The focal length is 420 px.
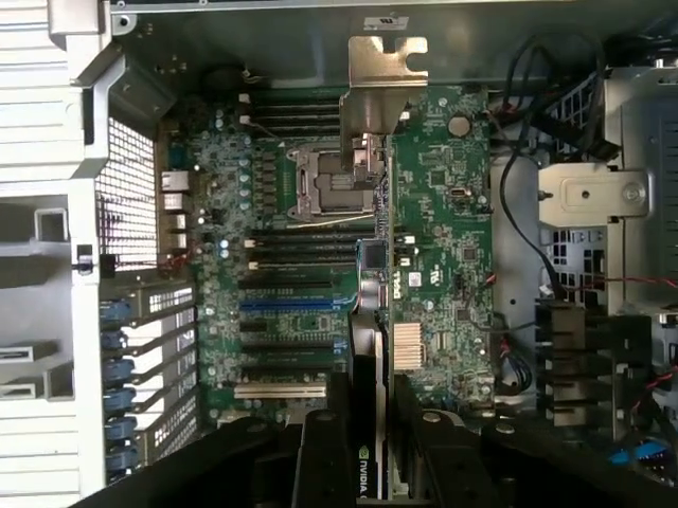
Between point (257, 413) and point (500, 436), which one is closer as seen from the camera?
point (500, 436)

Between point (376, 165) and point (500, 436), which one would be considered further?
point (376, 165)

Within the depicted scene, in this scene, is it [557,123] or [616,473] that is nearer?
[616,473]

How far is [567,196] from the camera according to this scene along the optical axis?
1.043 feet

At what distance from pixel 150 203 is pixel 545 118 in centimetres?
36.5

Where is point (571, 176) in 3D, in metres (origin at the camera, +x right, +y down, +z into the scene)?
(0.177, -0.063, 0.317)

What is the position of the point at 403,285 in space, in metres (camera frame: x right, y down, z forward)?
(0.061, 0.026, 0.400)

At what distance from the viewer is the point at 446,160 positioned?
398 millimetres

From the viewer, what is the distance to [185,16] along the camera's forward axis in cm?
25.7

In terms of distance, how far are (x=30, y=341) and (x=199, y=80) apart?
1.015 feet

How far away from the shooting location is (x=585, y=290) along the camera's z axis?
1.163 feet

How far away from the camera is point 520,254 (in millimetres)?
410

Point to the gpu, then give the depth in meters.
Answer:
(372, 349), 0.150 meters

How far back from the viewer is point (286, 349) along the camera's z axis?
40.1cm

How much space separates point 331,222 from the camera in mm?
395

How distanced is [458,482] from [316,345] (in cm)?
32.5

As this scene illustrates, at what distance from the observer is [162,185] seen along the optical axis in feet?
1.218

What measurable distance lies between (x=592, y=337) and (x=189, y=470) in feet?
1.081
